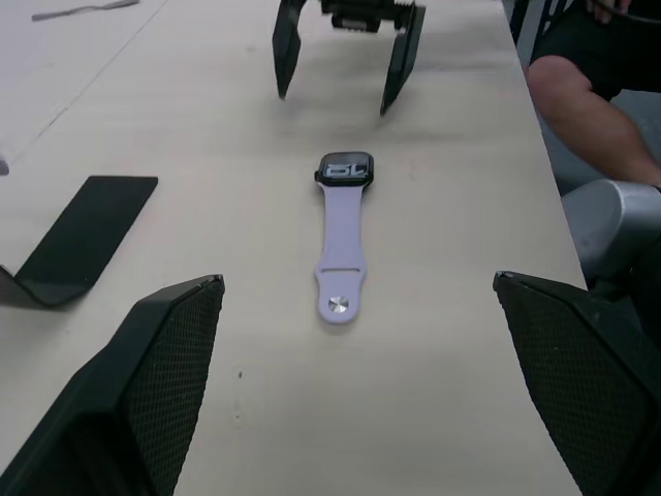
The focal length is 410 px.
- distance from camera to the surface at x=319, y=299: 21.7 cm
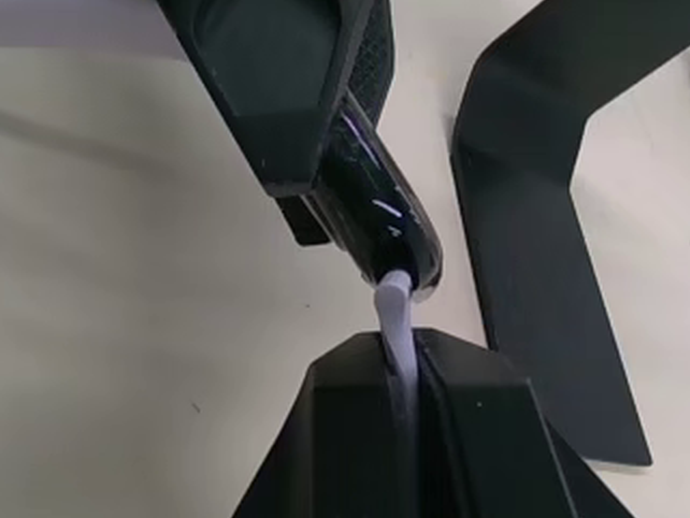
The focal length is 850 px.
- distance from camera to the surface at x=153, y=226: 16.8 cm
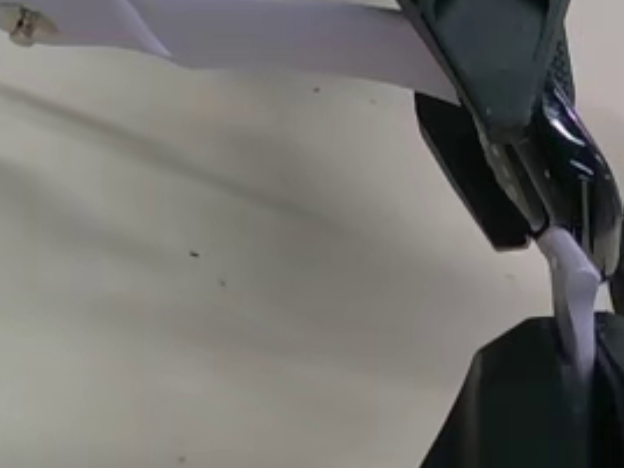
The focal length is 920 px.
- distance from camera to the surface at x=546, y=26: 10.6 cm
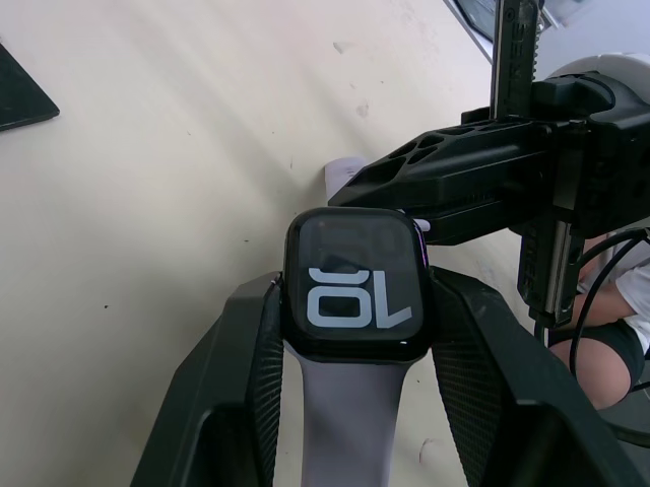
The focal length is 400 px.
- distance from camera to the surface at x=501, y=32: 12.7 cm
